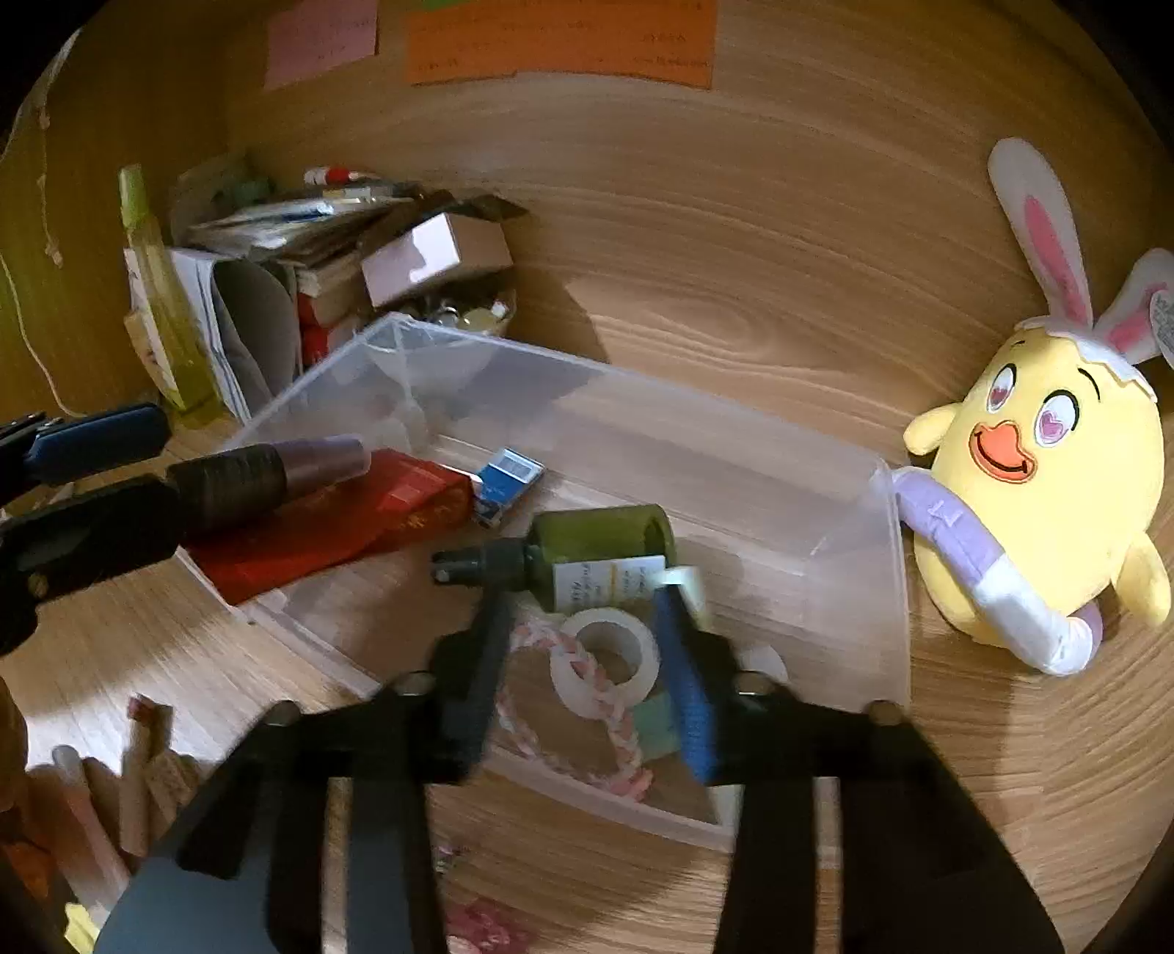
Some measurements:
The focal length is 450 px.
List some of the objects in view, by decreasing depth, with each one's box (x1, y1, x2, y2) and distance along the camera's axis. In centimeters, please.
small blue box: [473, 448, 544, 528]; 23.3 cm
pink cardboard box: [362, 214, 513, 307]; 22.2 cm
clear plastic bin: [234, 318, 909, 848]; 21.1 cm
red packet: [186, 449, 473, 605]; 17.1 cm
green spray bottle: [431, 504, 676, 613]; 16.1 cm
white tape roll: [550, 608, 660, 719]; 16.1 cm

